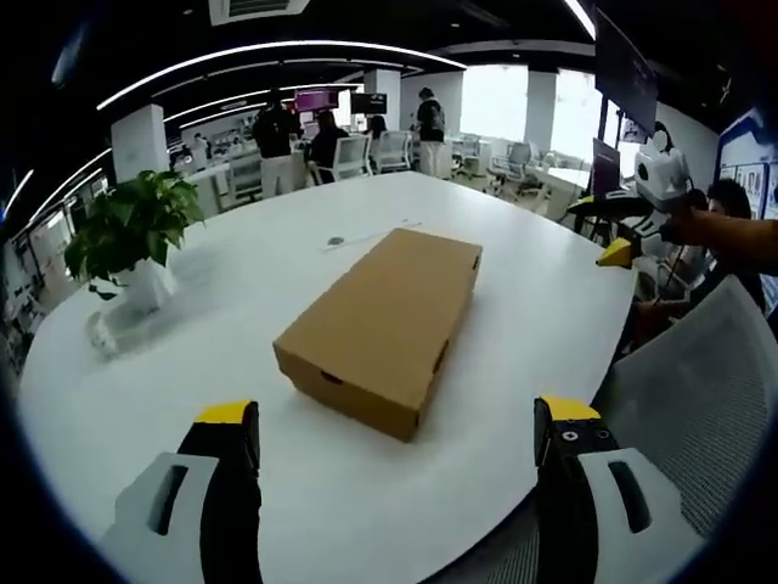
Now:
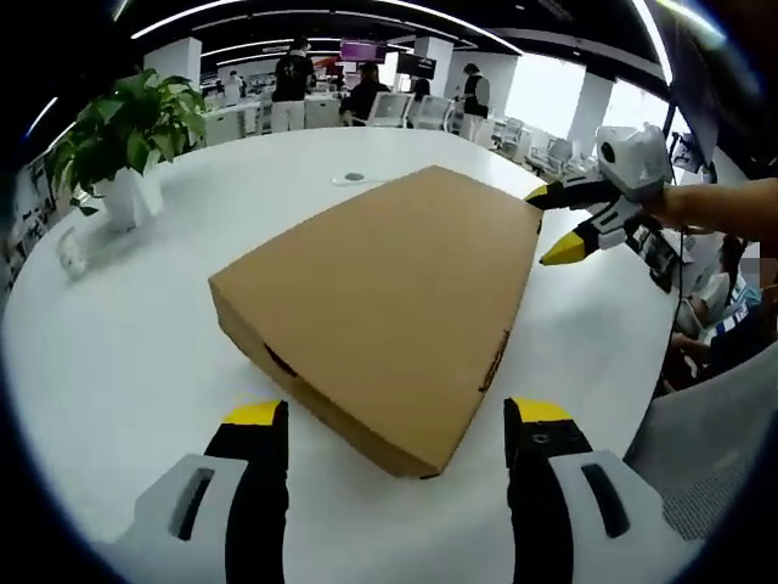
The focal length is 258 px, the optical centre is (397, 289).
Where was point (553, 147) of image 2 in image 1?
[512, 153]
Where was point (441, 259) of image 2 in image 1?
[408, 307]
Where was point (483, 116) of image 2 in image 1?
[439, 140]
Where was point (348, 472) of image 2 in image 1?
[378, 449]
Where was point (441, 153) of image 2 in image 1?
[406, 197]
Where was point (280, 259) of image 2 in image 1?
[314, 325]
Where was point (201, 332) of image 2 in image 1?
[254, 382]
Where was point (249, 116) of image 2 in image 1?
[221, 179]
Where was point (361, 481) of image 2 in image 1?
[387, 452]
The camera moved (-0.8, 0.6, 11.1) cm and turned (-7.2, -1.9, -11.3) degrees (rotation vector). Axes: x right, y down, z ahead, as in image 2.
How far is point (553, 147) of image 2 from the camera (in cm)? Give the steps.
In image 1: (512, 153)
Lens distortion: too large to triangulate
Depth: about 313.6 cm
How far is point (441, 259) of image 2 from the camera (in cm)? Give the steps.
In image 1: (408, 307)
Lens distortion: small
Corrected for the turn = (408, 307) rotated by (7.2, 1.9, 11.3) degrees = (416, 277)
Shift in x = 416 - 441 = -25 px
Pixels from centre = 416 - 397 = 19 px
Depth = (focal length * move right - pixels from centre * move ahead) / shift = (258 * (-0.8) - 19 * 11.1) / (-25) = (-206.4 - 210.9) / (-25) = -417.3 / (-25) = 16.7 cm
